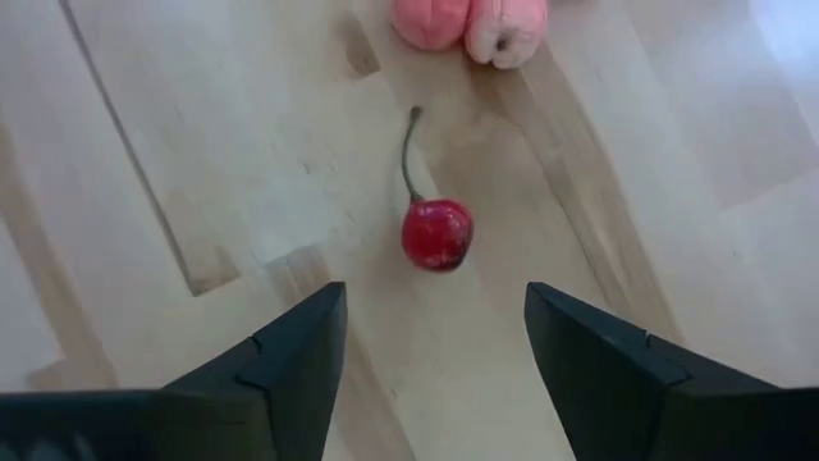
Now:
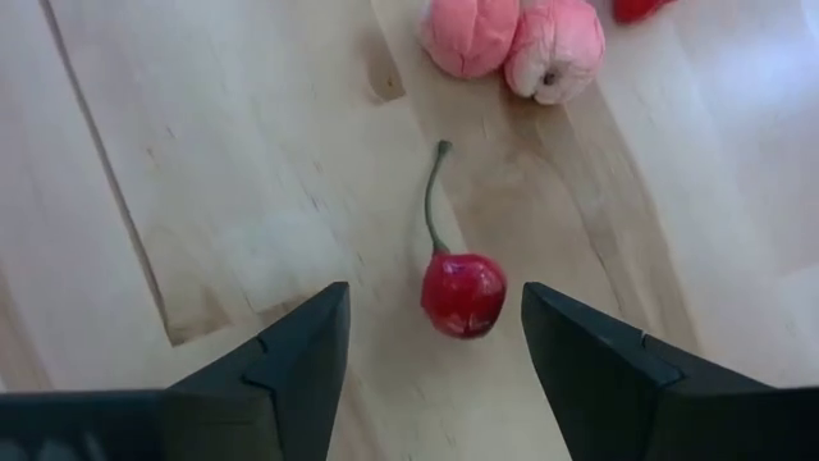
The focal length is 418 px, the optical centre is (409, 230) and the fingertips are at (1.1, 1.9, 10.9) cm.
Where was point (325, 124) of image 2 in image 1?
[311, 100]
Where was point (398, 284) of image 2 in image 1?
[382, 232]
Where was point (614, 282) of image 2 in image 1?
[574, 223]
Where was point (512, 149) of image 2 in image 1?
[476, 110]
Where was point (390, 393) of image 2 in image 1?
[382, 328]
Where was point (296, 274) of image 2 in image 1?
[294, 230]
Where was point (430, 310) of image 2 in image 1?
[409, 250]
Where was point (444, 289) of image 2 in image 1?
[420, 231]
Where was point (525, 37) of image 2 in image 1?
[476, 10]
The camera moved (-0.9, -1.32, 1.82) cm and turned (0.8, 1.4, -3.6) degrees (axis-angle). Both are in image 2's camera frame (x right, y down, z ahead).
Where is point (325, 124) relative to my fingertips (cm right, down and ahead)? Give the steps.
Same point in image 1: (311, 100)
Lens distortion: small
With the camera's turn undone = (311, 100) rotated by (-0.8, -1.4, 3.6) degrees = (309, 99)
Disparity in y = 99 − 124 = -25 px
Pixels from centre = 99 − 230 = -131 px
Depth = (focal length × move down − pixels from centre × move ahead) / disparity = (418 × (-1.32) − (-131) × 1.82) / (-25) = (-551.76 − (-238.42)) / (-25) = -313.34 / (-25) = 12.5 cm
Right of the camera = (x − centre x) × depth / focal length = (325 − 409) × 12.5 / 418 = -2.5 cm
Down from the camera = (y − centre y) × depth / focal length = (124 − 230) × 12.5 / 418 = -3.2 cm
Offset = (right, down, depth) − fingertips = (-2.5, -3.2, 12.5) − (1.1, 1.9, 10.9) = (-3.6, -5.1, 1.6) cm
Between the fingers? no
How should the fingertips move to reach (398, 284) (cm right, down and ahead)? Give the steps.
Same point in image 1: (382, 232)
Lens distortion: small
With the camera's turn undone = (382, 232) rotated by (-0.8, -1.4, 3.6) degrees = (371, 236)
Disparity in y = 236 − 284 = -48 px
Pixels from centre = 236 − 230 = 6 px
Depth = (focal length × move down − pixels from centre × move ahead) / disparity = (418 × (-1.32) − 6 × 1.82) / (-48) = (-551.76 − 10.92) / (-48) = -562.68 / (-48) = 11.7 cm
Right of the camera = (x − centre x) × depth / focal length = (398 − 409) × 11.7 / 418 = -0.3 cm
Down from the camera = (y − centre y) × depth / focal length = (284 − 230) × 11.7 / 418 = 1.5 cm
Offset = (right, down, depth) − fingertips = (-0.3, 1.5, 11.7) − (1.1, 1.9, 10.9) = (-1.4, -0.4, 0.8) cm
Between the fingers? maybe
